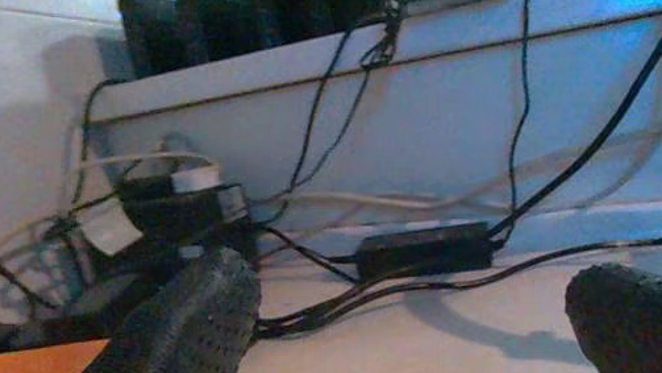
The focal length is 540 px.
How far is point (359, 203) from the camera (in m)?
0.562
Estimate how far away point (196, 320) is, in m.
0.077
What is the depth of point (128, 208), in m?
0.528
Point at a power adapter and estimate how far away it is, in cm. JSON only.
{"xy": [462, 247], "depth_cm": 48.8}
